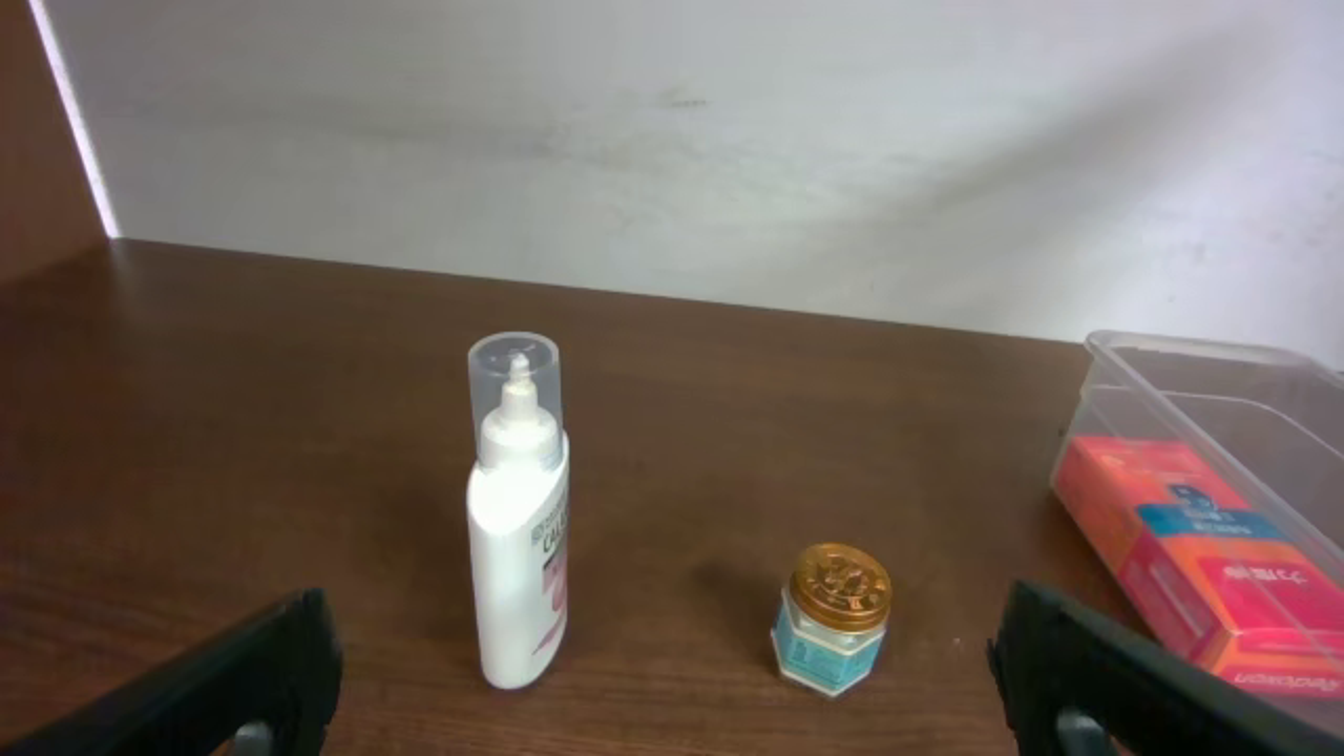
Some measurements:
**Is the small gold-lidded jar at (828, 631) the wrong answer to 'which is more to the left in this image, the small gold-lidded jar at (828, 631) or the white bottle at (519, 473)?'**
Yes

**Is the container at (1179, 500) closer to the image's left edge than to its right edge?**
No

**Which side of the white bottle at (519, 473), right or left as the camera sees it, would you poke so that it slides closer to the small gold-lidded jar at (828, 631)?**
Left

